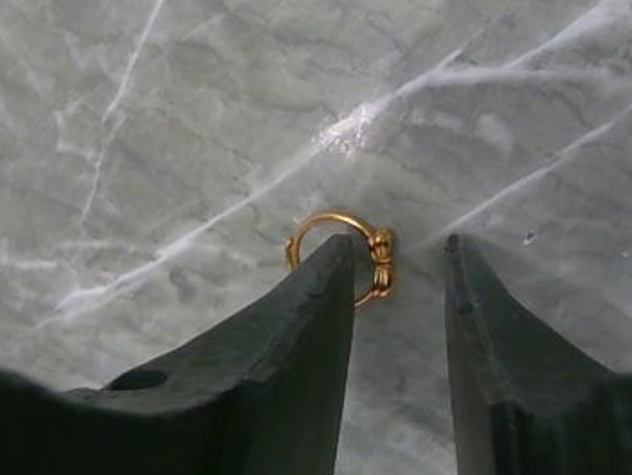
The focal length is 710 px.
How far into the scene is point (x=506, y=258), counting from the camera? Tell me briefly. Maybe 148 mm.
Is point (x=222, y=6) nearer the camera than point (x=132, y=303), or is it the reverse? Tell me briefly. The nearer one is point (x=222, y=6).
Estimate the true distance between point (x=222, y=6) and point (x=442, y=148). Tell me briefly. 53 mm
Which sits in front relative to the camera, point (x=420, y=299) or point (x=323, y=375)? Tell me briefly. Point (x=323, y=375) is nearer the lens.
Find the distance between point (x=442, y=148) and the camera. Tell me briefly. Depth: 143 mm.
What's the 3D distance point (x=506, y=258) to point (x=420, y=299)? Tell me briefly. Best guess: 21 mm.
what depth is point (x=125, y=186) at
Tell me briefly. I'd say 165 mm.
